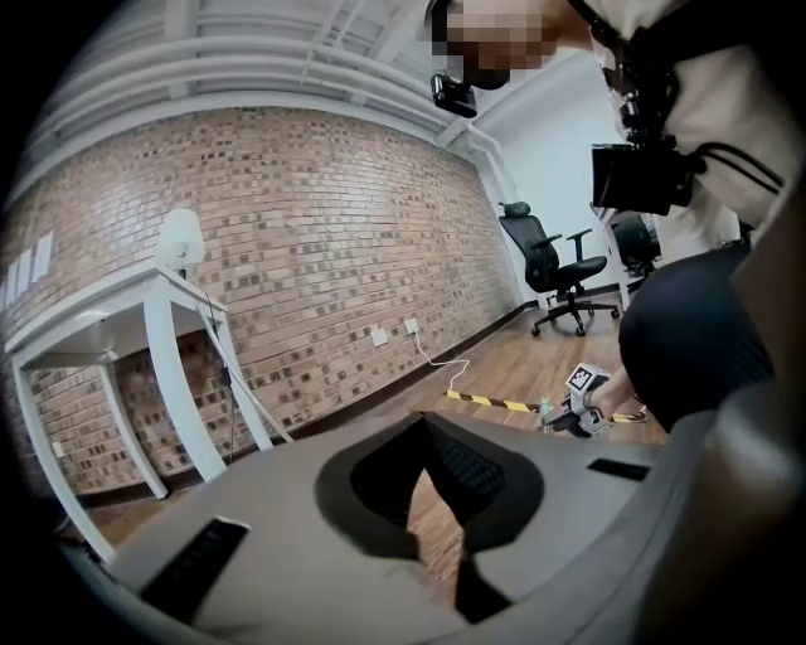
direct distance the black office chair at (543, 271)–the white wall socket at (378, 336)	121.0cm
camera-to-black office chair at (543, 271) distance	116.7cm
